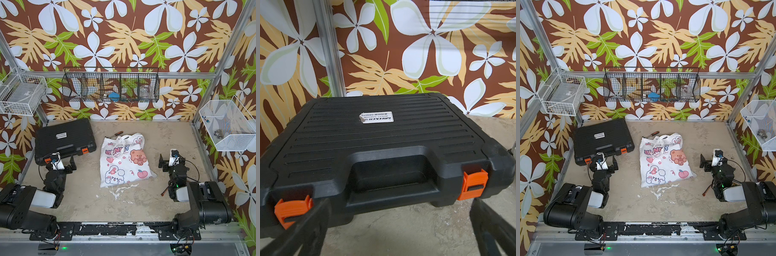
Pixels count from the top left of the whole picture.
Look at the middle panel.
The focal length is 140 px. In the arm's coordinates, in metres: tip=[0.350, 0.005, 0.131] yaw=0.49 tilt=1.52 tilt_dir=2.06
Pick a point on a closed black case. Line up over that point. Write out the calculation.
Closed black case: pixel (375, 144)
Where the gripper would land: (399, 241)
Gap right in the image ≈ -0.038 m
Gap up in the image ≈ 0.118 m
Image right, in the arm's axes = (cos(yaw), sin(yaw)) = (cos(0.49), sin(0.49)) = (0.882, 0.471)
Image up, in the arm's axes = (-sin(yaw), cos(yaw)) = (-0.471, 0.882)
Move = gap right · image right + gap up · image up = -0.038 · (0.882, 0.471) + 0.118 · (-0.471, 0.882) = (-0.089, 0.086) m
Goal = tip + move = (0.350, 0.005) + (-0.089, 0.086) = (0.261, 0.091) m
Length of the move = √((-0.089)² + 0.086²) = 0.124 m
Already lined up (within 0.02 m)? 0.124 ≥ 0.02, so no
